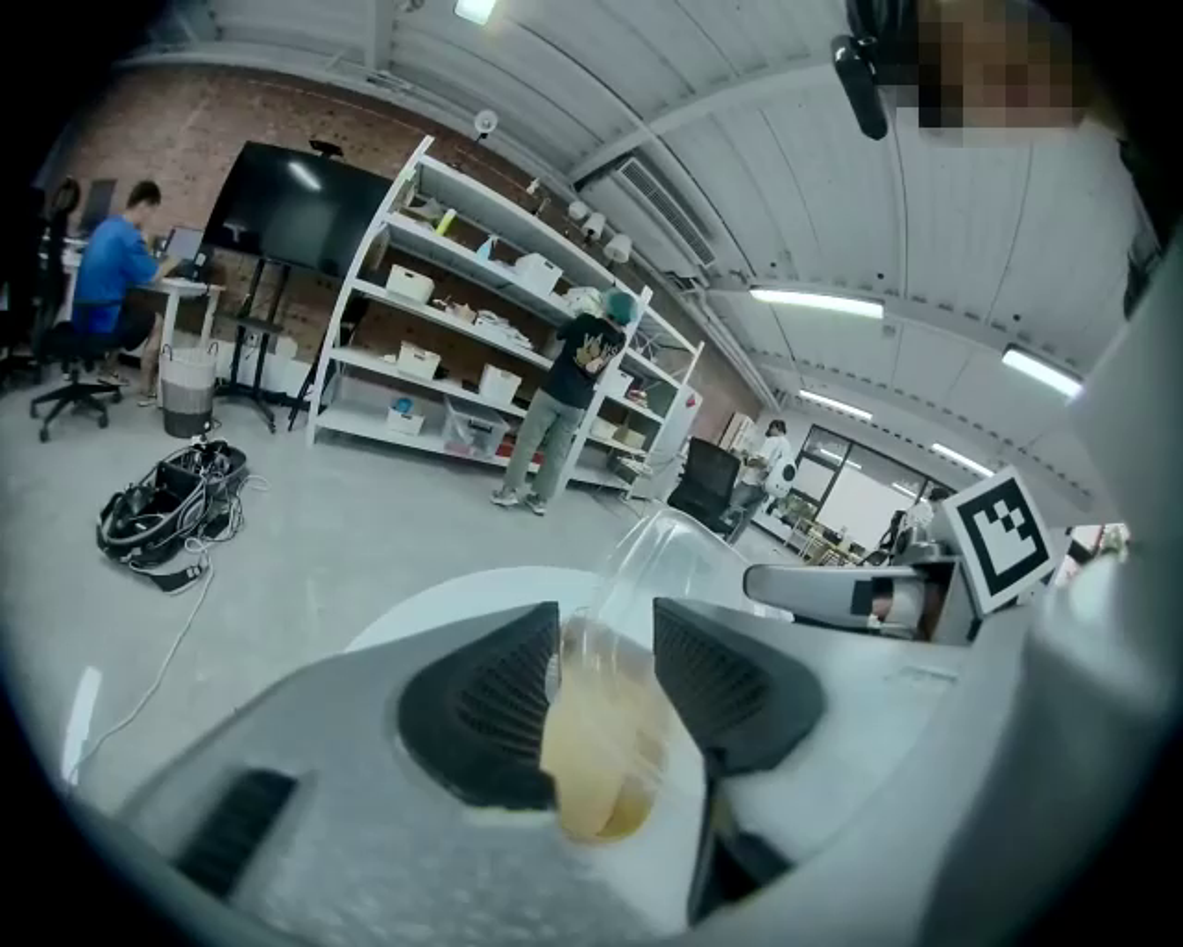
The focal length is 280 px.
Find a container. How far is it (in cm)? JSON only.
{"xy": [474, 430], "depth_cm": 184.0}
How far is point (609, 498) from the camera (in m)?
3.07
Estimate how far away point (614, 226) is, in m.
2.30
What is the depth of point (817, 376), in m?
3.57
